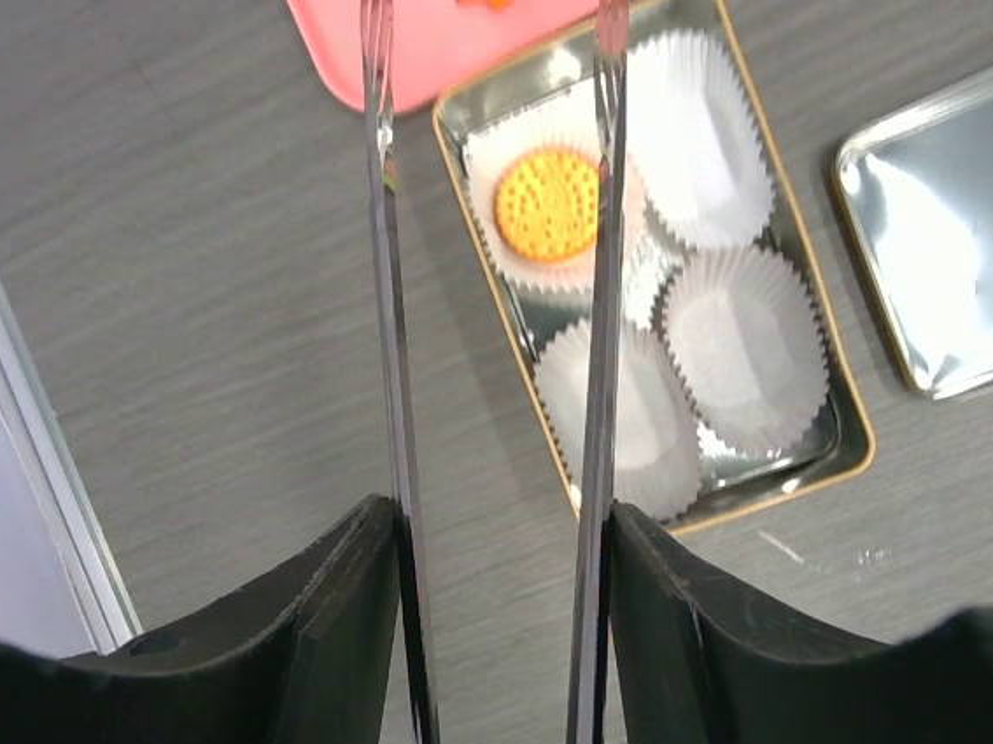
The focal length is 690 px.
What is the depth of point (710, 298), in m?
0.29
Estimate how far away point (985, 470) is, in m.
0.29
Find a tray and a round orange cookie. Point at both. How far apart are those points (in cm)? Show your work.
Tray: at (957, 188), depth ≈ 28.3 cm
Round orange cookie: at (547, 191), depth ≈ 29.3 cm
Gap in the image plane ≈ 17.1 cm
Depth gap = 29.3 - 28.3 = 1.0 cm
Distance = sqrt(gap in the image plane^2 + depth gap^2) = sqrt(17.1^2 + 1.0^2) = 17.1 cm
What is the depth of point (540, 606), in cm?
32.6
